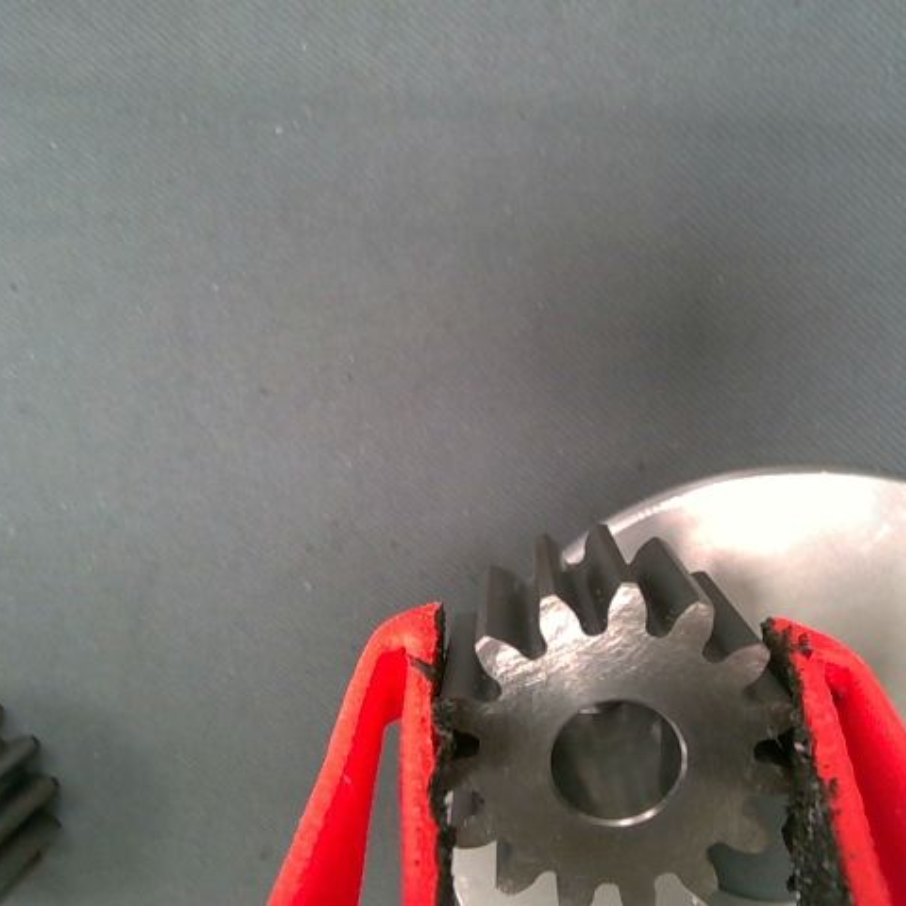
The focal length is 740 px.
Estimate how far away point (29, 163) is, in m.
0.132
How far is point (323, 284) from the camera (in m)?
0.136
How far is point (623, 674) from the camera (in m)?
0.079
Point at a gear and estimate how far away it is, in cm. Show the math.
Position in the image: (612, 693)
Edges: (448, 716), (789, 716)
Size in pixels = 789 - 448 = 341 px
True size: about 3.7 cm
Distance = focal length * true size / size in pixels = 740 * 3.7 / 341 = 8.0 cm
